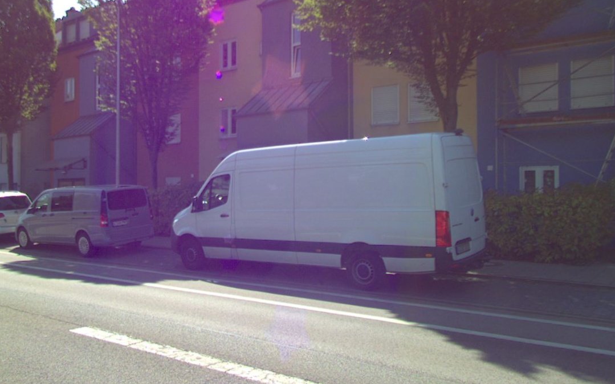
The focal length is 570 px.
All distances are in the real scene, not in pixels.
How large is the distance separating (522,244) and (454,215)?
4.31 meters

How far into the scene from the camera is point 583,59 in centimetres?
1609

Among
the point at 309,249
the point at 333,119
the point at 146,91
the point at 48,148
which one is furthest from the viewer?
the point at 48,148

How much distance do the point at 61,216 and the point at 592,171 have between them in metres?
14.3

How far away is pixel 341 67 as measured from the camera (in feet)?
62.6

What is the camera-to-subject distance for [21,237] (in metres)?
16.5

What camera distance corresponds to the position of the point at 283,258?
11229mm

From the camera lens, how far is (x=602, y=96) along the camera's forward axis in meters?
15.9

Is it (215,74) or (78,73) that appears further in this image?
(78,73)

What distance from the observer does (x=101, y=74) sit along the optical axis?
25.4 meters

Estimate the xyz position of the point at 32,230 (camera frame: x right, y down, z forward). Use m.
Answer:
(-8.35, 1.15, 16.27)

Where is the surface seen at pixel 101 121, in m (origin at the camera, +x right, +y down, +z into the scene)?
(-9.44, -3.13, 24.92)

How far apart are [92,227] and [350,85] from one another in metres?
9.76

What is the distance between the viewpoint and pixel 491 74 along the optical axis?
17258mm

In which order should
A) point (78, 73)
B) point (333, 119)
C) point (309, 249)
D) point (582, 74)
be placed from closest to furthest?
1. point (309, 249)
2. point (582, 74)
3. point (333, 119)
4. point (78, 73)

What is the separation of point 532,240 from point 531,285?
2667mm

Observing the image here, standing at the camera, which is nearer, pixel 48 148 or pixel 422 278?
pixel 422 278

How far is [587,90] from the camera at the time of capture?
52.7 ft

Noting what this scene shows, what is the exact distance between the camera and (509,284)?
10.7 m

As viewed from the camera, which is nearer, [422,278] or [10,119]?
[422,278]

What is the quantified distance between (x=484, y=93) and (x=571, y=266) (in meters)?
6.81

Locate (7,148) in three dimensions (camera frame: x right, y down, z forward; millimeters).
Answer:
(-17426, -2452, 30855)

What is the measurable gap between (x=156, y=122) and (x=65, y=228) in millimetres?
7072
